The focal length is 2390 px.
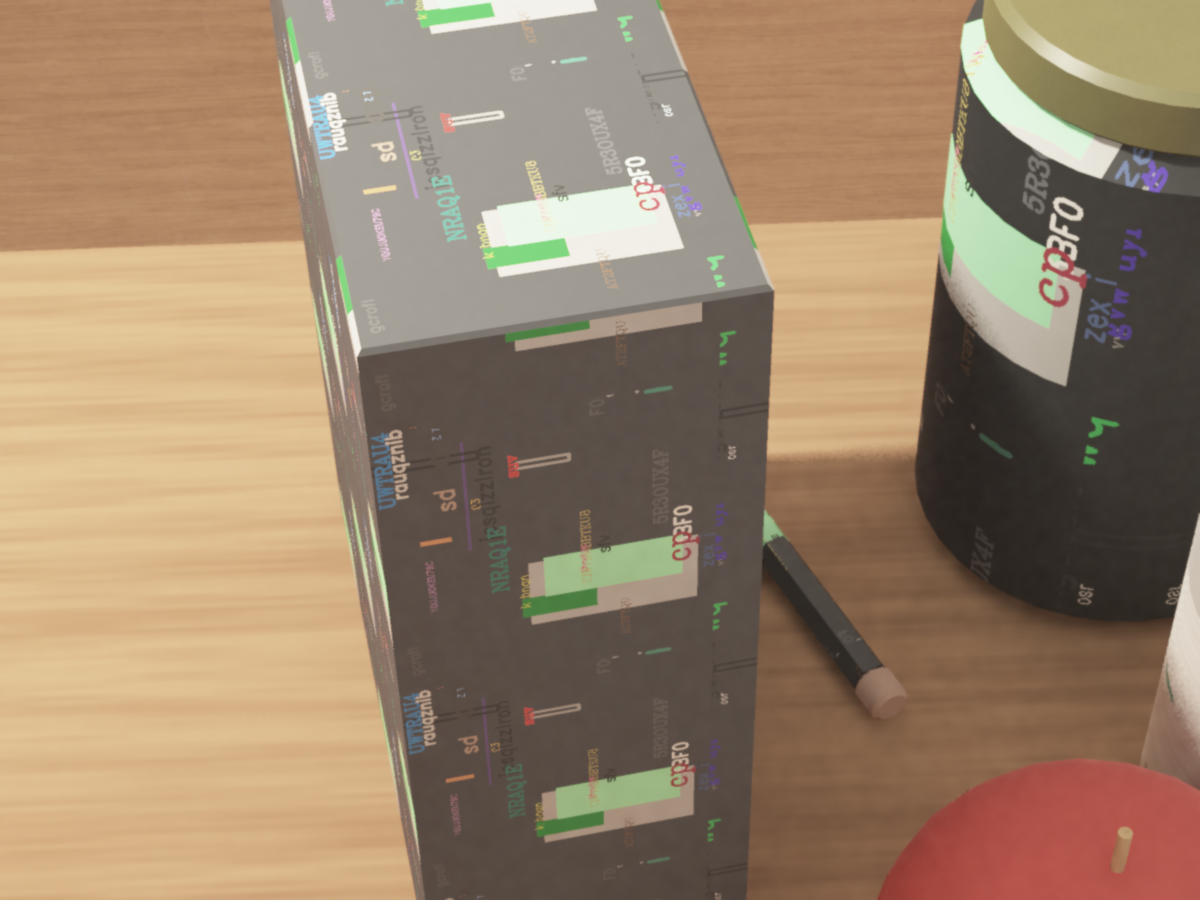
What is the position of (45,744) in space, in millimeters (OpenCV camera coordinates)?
(-124, 66, 533)

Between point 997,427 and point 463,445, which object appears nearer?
point 463,445

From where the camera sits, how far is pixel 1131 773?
0.436 metres

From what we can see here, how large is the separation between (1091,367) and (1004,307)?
2.2 centimetres

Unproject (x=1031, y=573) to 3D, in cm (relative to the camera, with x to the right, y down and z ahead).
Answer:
(9.8, 2.8, 54.2)

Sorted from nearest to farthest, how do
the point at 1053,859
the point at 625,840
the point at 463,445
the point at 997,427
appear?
1. the point at 463,445
2. the point at 1053,859
3. the point at 625,840
4. the point at 997,427

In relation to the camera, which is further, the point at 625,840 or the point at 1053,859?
the point at 625,840

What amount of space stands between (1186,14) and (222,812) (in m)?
0.261

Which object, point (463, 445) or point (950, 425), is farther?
point (950, 425)

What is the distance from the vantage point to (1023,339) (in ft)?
1.634

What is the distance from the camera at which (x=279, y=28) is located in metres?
0.443

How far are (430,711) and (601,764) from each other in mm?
38

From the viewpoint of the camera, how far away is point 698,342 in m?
0.356

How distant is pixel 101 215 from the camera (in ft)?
6.745

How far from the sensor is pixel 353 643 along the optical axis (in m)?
0.552

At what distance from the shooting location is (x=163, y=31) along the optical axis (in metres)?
2.241

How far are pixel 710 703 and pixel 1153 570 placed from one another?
0.505 feet

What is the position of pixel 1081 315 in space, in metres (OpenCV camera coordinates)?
(0.098, -0.027, 0.484)

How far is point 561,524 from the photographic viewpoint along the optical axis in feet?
1.241

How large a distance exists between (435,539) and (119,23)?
196.9 centimetres

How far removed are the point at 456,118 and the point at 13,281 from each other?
294 millimetres

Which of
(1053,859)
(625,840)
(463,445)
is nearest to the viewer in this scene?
(463,445)

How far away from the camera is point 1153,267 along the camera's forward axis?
0.469m
